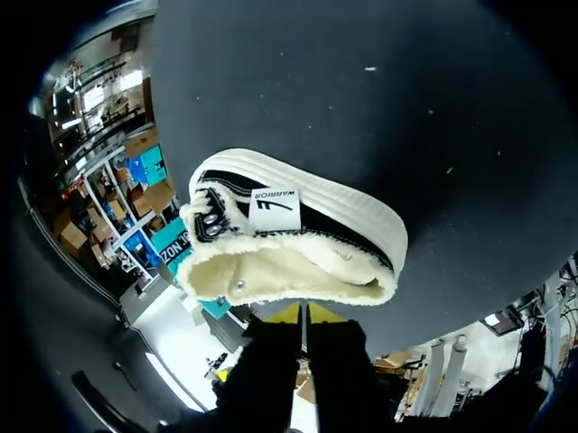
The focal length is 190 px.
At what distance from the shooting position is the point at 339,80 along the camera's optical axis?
91 millimetres

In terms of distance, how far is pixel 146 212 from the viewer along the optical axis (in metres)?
2.146

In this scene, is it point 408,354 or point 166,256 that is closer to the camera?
point 166,256

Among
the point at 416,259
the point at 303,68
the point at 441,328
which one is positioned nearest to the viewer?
the point at 303,68

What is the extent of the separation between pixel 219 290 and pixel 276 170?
0.117 m

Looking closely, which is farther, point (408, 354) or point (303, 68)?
point (408, 354)

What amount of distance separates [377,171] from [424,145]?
0.130ft

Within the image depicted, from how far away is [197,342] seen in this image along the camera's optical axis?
2531mm

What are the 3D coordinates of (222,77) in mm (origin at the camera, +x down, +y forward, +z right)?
(-157, 134, -80)

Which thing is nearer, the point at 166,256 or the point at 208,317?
the point at 166,256

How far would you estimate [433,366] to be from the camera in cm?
99.7

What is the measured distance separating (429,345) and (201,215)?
224.9 cm

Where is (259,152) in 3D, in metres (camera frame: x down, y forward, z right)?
(-0.078, 0.174, -0.041)

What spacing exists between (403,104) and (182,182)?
1.511 feet

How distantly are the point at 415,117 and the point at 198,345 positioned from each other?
3.670 metres

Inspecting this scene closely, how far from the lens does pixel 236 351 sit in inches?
98.05

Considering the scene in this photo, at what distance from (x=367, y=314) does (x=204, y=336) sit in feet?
11.301

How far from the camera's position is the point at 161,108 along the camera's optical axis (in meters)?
0.254

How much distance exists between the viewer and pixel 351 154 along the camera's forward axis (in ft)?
0.401

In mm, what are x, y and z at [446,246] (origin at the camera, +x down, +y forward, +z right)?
(12, 114, 111)

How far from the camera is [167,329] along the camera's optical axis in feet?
8.306

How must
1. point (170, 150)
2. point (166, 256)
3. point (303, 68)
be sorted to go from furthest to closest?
point (166, 256) > point (170, 150) > point (303, 68)

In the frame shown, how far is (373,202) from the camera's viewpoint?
12.1 centimetres
